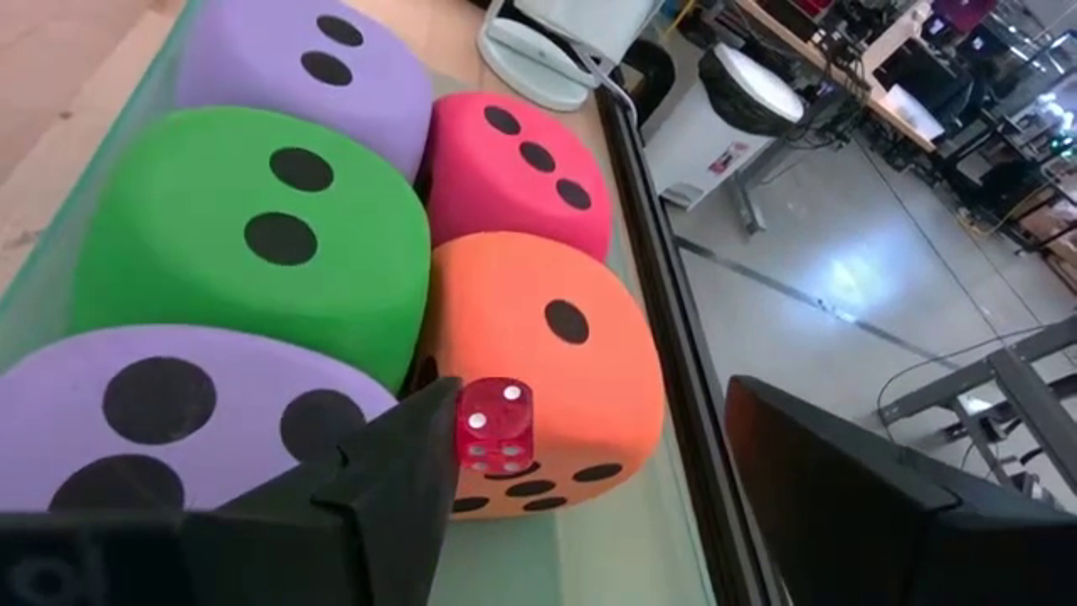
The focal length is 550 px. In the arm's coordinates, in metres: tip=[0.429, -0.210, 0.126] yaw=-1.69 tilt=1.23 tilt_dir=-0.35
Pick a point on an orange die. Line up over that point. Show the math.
Orange die: at (556, 364)
Going straight down, the gripper lands at: (510, 477)
Offset right in the image: about 0.012 m
Offset up in the image: about 0.039 m
Image right, in the arm's axes = (cos(yaw), sin(yaw)) = (cos(-1.69), sin(-1.69)) = (-0.119, -0.993)
Image up, in the arm's axes = (-sin(yaw), cos(yaw)) = (0.993, -0.119)
Move = offset right * image right + offset up * image up = 0.012 * (-0.119, -0.993) + 0.039 * (0.993, -0.119) = (0.037, -0.017) m
Target = tip + move = (0.429, -0.210) + (0.037, -0.017) = (0.466, -0.227) m
Distance to move = sqrt(0.037^2 + (-0.017)^2) = 0.041 m
Lined up already (within 0.02 m)? 0.041 >= 0.02, so no
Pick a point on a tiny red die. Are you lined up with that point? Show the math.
Tiny red die: at (497, 426)
Going straight down, the gripper lands at: (510, 477)
Offset right in the image: about -0.019 m
Offset up in the image: about -0.009 m (measured parallel to the ground, though from here the point appears above the landing spot)
Image right, in the arm's axes = (cos(yaw), sin(yaw)) = (cos(-1.69), sin(-1.69)) = (-0.119, -0.993)
Image up, in the arm's axes = (-sin(yaw), cos(yaw)) = (0.993, -0.119)
Move = offset right * image right + offset up * image up = -0.019 * (-0.119, -0.993) + (-0.009) * (0.993, -0.119) = (-0.007, 0.020) m
Target = tip + move = (0.429, -0.210) + (-0.007, 0.020) = (0.422, -0.190) m
Distance to move = sqrt((-0.007)^2 + 0.020^2) = 0.021 m
Lined up (within 0.02 m)? 0.021 >= 0.02, so no
